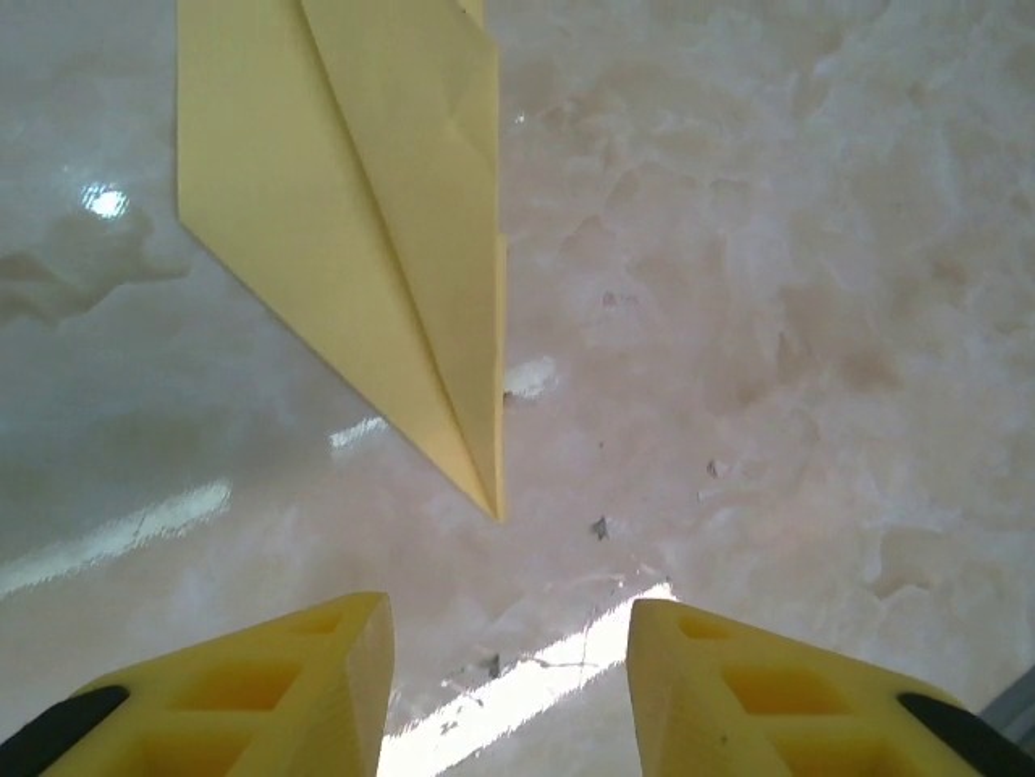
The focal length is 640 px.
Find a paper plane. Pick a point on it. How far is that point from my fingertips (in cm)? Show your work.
Where the fingertips would meet: pixel (512, 626), depth ≈ 9.4 cm
Paper plane: pixel (374, 212), depth ≈ 19.9 cm
Forward = object depth - fingertip depth = 19.9 - 9.4 = 10.5 cm
Right of the fingertips ≈ -4.2 cm
Down from the fingertips ≈ -9.1 cm
Straight-line distance = sqrt(forward^2 + right^2 + down^2) = sqrt(10.5^2 + (-4.2)^2 + (-9.1)^2) = 14.5 cm
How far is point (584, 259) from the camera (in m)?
0.22
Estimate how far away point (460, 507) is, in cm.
20.0
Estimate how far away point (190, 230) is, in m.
0.18
